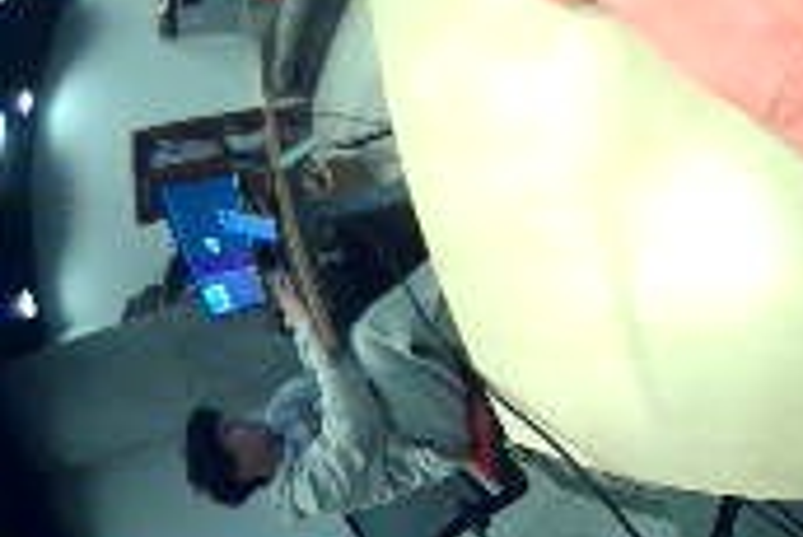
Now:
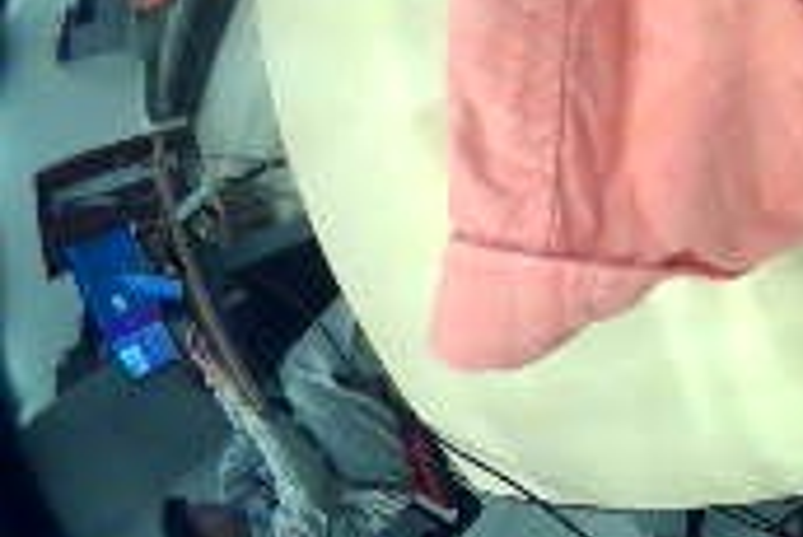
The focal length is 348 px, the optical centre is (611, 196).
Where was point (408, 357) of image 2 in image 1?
[468, 279]
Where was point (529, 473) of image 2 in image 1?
[576, 435]
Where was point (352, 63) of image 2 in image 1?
out of view
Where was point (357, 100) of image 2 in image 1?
[449, 15]
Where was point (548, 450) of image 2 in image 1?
[593, 399]
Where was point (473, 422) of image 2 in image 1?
[521, 359]
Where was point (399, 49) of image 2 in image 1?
out of view
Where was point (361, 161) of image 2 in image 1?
[448, 71]
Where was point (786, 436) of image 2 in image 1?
out of view
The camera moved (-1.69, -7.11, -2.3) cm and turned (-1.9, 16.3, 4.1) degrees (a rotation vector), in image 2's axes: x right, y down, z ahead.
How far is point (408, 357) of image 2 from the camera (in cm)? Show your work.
In image 1: (468, 279)
Lens distortion: too large to triangulate
Estimated depth: about 28.1 cm
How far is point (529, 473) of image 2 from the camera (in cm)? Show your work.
In image 1: (576, 435)
Lens distortion: too large to triangulate
Estimated depth: about 28.2 cm
